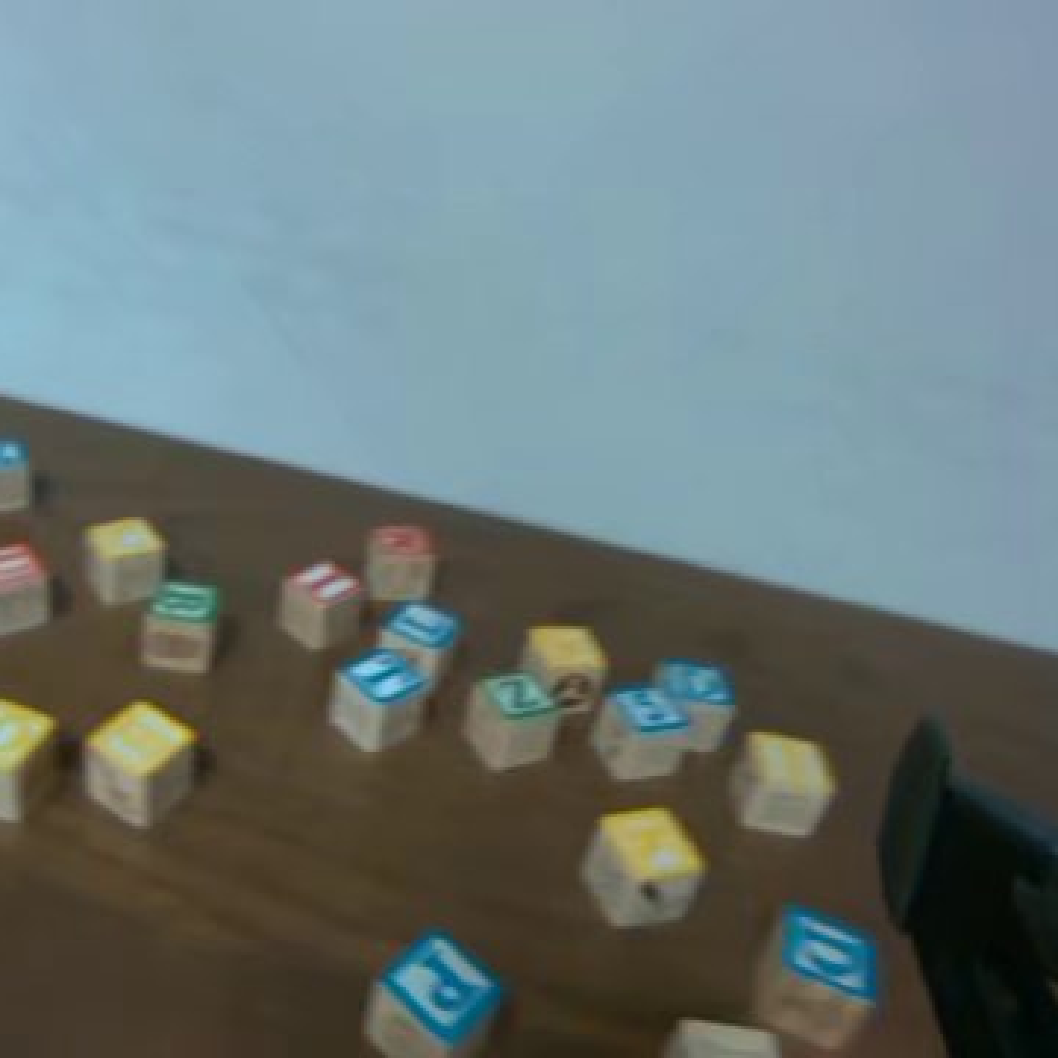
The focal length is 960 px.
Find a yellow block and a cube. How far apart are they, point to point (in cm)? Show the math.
Yellow block: pixel (4, 730), depth ≈ 36.5 cm
Cube: pixel (142, 747), depth ≈ 36.9 cm
Difference across the image ≈ 5.3 cm
Depth difference = 36.9 − 36.5 = 0.4 cm
Distance = √(difference across the image² + depth difference²) = √(5.3² + 0.4²) = 5.3 cm
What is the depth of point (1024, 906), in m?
0.076
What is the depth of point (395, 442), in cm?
62.4
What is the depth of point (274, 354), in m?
0.613
